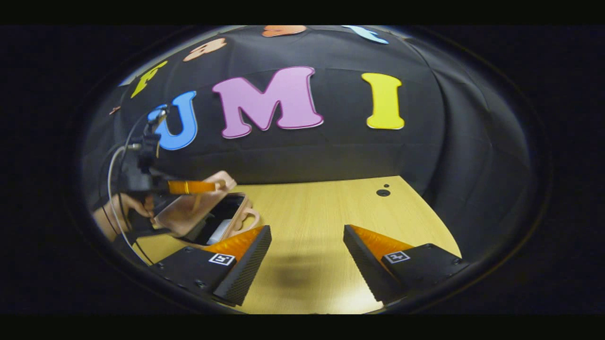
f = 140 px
front-most of the surface at (336,112), the surface at (292,181): surface at (336,112)
shallower of the surface at (382,230) and the surface at (370,115): surface at (382,230)
Euclidean distance the surface at (399,228) to the surface at (336,112) (cm): 44
depth at the surface at (399,228) (cm): 31
depth of the surface at (362,269) (cm): 8
est. distance the surface at (382,230) to the surface at (292,181) (cm): 42
the surface at (370,115) to the surface at (216,261) straight line (cm): 53
range to the surface at (216,261) (cm): 6
